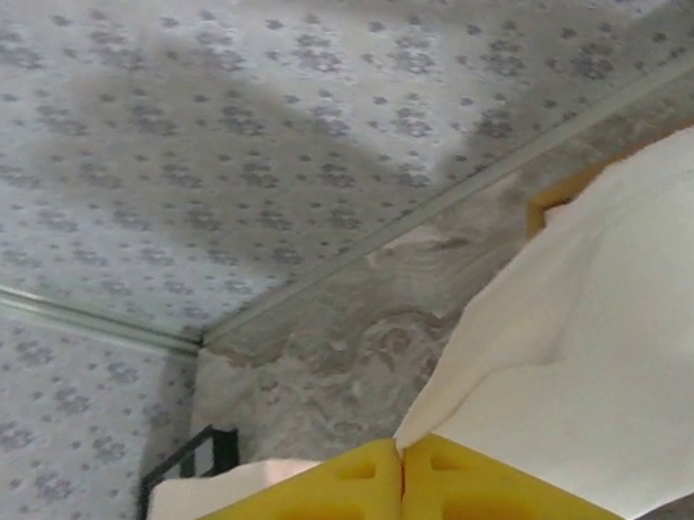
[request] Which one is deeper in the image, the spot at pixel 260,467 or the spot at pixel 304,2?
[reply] spot at pixel 304,2
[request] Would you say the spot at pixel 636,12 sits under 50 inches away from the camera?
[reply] yes
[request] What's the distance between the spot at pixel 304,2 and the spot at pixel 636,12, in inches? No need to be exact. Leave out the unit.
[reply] 11
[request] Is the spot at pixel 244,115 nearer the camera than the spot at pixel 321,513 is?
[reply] no
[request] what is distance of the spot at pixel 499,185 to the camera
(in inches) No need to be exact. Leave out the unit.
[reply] 25
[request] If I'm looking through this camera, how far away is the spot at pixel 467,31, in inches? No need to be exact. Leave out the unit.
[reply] 20
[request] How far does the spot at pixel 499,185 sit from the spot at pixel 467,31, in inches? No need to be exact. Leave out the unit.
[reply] 7
